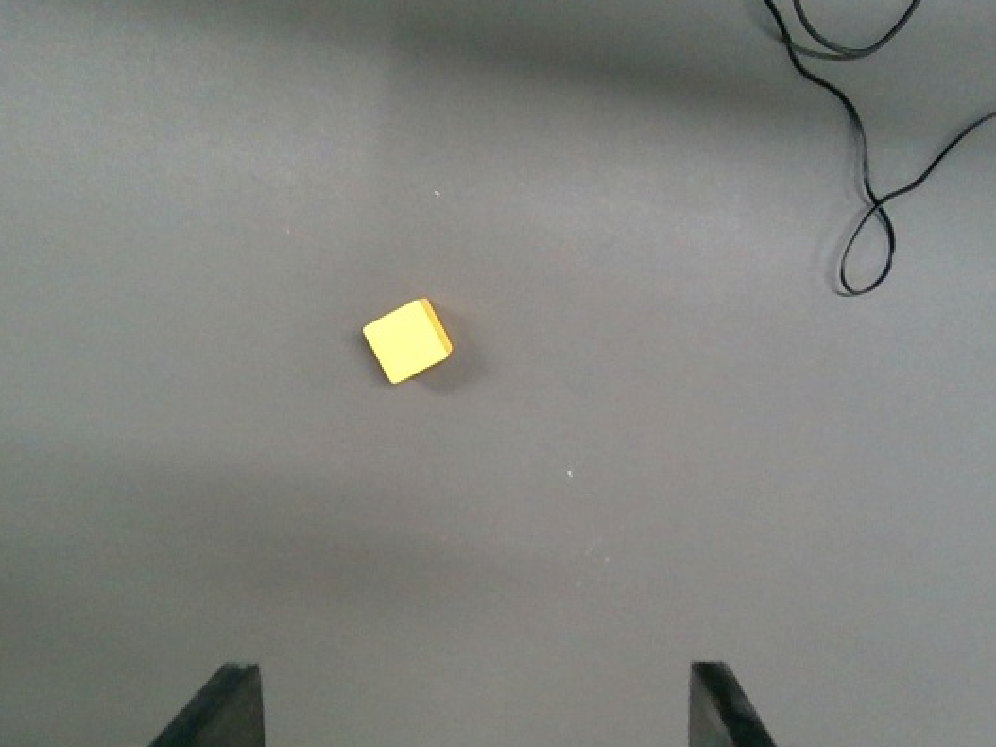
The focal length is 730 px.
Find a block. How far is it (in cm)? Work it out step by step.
Pixel: (409, 343)
Edges: (374, 359), (443, 324)
Apparent size = √((443 - 374)² + (359 - 324)²) = 77 px
Real size ≈ 6.0 cm
Depth = focal length · real size / apparent size = 730 · 6.0 / 77 = 56.9 cm
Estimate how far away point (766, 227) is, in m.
0.59
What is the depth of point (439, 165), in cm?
59.0
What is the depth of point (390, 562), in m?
0.65
